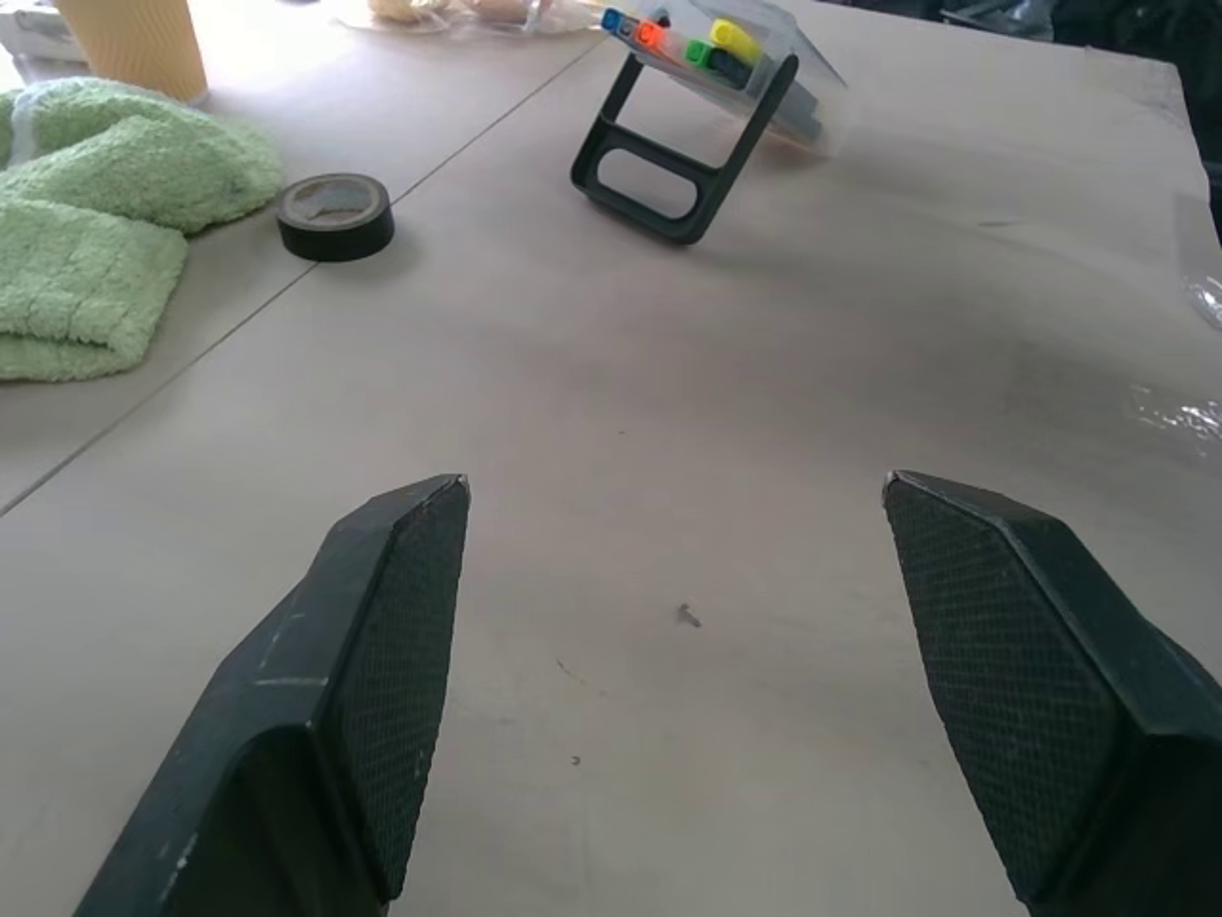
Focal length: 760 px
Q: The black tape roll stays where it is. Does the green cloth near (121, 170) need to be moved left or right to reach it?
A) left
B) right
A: B
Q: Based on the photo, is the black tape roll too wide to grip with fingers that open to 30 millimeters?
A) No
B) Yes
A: B
